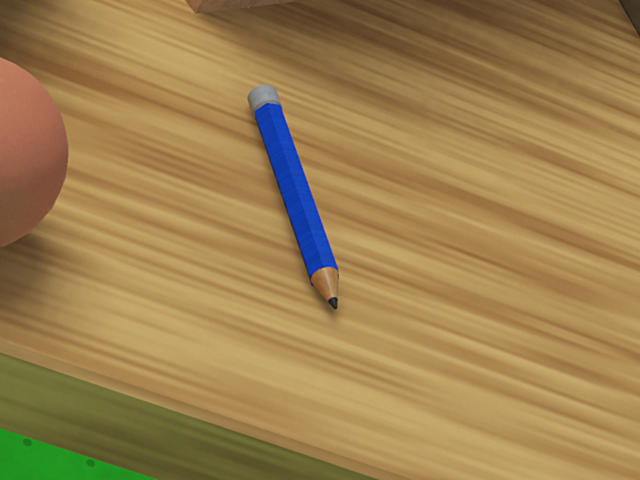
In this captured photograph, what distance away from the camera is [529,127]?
2.081 ft

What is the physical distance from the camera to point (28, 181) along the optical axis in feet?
1.49

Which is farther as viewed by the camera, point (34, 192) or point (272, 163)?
point (272, 163)

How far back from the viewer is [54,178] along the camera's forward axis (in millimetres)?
463

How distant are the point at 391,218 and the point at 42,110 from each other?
14.2 centimetres

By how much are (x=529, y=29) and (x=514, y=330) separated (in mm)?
162

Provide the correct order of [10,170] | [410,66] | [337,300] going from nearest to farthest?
1. [10,170]
2. [337,300]
3. [410,66]

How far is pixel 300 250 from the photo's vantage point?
536mm

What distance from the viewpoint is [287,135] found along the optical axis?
0.56 meters

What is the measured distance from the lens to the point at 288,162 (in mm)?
550

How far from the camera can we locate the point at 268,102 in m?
0.57

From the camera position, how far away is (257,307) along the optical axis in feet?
1.69

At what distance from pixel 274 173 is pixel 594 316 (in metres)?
0.11

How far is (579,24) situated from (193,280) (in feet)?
0.80

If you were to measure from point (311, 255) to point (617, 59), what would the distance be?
208 mm

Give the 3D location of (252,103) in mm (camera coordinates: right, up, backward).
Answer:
(-20, 41, -569)

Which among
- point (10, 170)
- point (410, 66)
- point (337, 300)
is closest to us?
point (10, 170)

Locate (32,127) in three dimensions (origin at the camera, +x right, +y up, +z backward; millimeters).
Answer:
(-69, 27, -454)

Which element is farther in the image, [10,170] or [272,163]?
[272,163]

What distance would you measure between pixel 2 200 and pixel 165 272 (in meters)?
0.07

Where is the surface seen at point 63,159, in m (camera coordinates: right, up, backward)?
(-0.063, 0.020, -0.466)

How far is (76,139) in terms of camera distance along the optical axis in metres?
0.53
